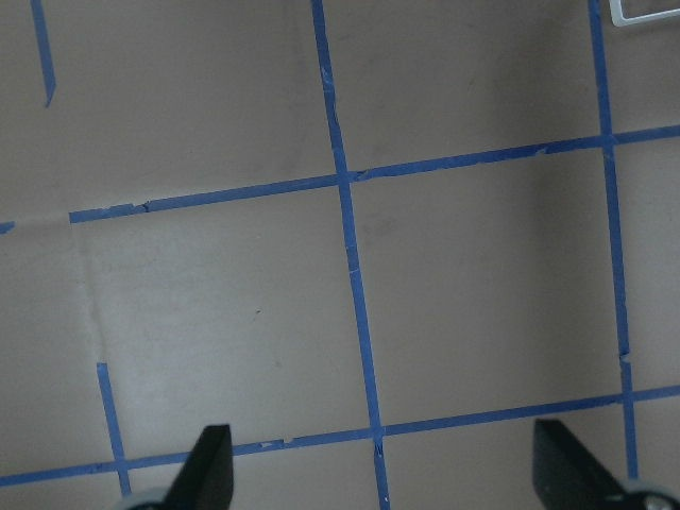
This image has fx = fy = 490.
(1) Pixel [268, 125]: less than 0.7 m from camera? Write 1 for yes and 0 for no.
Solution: 1
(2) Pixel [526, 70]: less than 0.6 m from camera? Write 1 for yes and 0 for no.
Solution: 1
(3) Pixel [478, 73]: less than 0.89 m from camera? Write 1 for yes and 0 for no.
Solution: 1
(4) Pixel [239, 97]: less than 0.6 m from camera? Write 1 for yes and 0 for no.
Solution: 1
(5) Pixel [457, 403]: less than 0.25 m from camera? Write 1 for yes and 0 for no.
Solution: 0
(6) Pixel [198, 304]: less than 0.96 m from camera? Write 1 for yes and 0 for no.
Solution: 1
